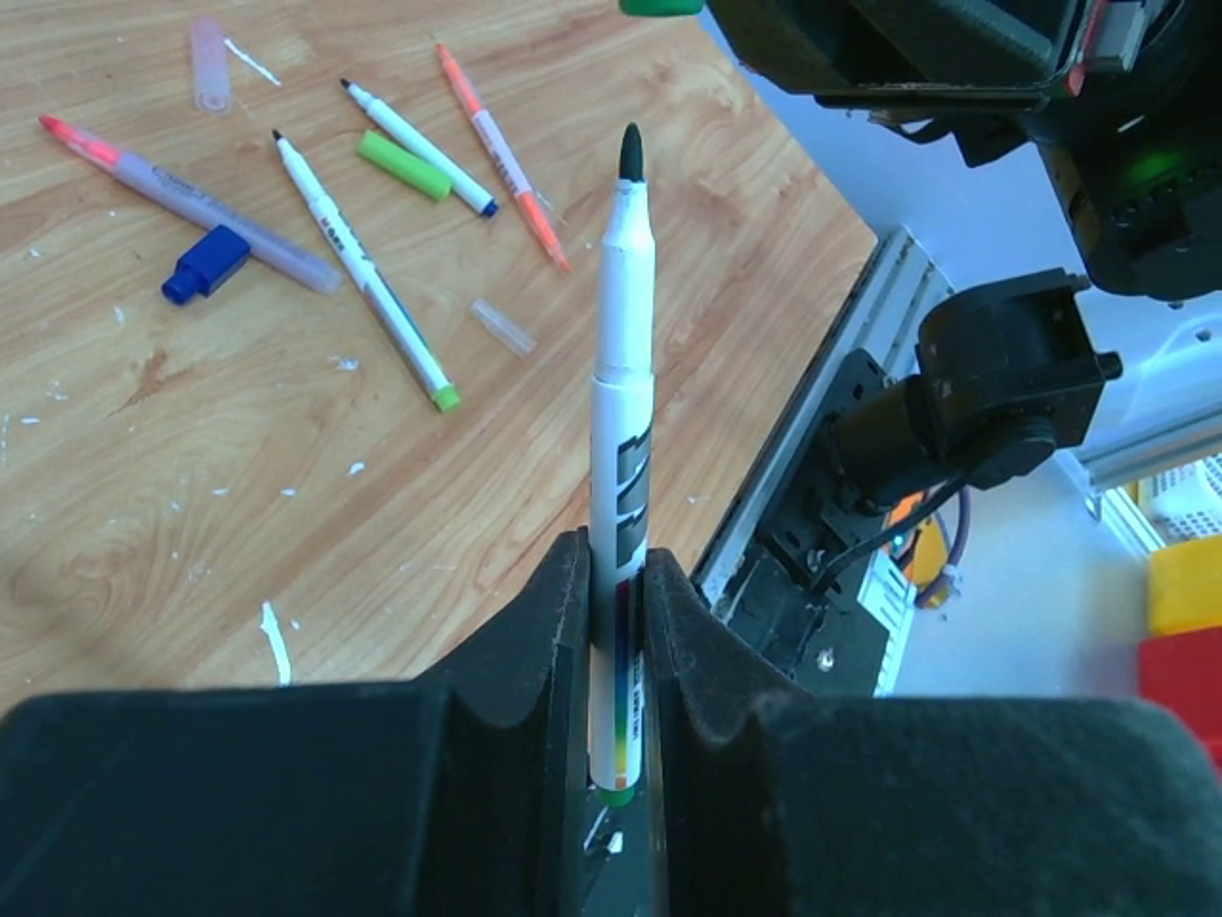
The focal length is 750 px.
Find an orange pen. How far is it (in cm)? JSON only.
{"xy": [501, 153], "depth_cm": 37.2}
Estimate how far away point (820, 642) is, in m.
0.379
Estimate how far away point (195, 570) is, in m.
0.229
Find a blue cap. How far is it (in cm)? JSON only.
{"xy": [207, 264], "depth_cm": 25.7}
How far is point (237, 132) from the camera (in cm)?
29.6
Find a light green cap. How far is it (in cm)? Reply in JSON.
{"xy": [405, 165], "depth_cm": 33.1}
